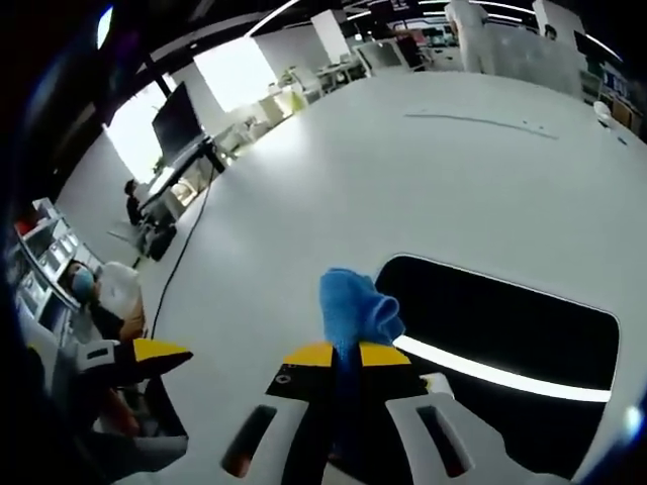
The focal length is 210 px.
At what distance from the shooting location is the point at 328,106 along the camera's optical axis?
0.574m

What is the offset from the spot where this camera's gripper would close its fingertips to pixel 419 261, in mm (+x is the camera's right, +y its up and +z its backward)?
(50, 45, -26)

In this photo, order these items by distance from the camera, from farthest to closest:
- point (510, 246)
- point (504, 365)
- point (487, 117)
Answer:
point (487, 117) → point (510, 246) → point (504, 365)

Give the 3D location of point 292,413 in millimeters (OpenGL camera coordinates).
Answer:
(-15, -53, -52)

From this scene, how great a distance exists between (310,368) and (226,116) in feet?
17.326

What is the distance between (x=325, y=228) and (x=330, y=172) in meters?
0.111

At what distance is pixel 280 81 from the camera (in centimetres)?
309.0

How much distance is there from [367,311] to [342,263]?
7.7 centimetres

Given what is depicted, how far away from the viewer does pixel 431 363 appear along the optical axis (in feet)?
0.355

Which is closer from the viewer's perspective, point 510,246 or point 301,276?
point 510,246

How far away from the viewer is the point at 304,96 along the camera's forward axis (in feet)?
9.574

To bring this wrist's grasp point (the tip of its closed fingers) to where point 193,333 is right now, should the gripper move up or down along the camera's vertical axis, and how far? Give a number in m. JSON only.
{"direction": "down", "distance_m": 0.047}

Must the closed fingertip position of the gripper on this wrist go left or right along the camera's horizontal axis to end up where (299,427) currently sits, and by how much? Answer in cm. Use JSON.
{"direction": "left", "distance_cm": 2.3}

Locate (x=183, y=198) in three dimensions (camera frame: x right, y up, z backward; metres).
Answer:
(-2.642, 0.842, -2.888)

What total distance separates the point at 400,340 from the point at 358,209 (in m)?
0.139

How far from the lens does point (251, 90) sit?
369.2 cm

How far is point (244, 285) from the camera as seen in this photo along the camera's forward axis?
212mm

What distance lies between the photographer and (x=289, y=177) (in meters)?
0.325

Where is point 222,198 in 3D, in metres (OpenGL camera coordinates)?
(-0.241, 0.103, -0.394)

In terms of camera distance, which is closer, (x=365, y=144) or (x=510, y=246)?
(x=510, y=246)

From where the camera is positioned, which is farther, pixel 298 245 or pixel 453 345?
pixel 298 245

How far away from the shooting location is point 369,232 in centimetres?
19.5

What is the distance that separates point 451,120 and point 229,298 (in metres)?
0.422

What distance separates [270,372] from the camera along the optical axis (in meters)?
0.143

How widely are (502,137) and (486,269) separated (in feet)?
0.777

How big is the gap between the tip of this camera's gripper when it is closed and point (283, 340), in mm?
66

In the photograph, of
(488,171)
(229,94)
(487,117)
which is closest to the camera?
(488,171)
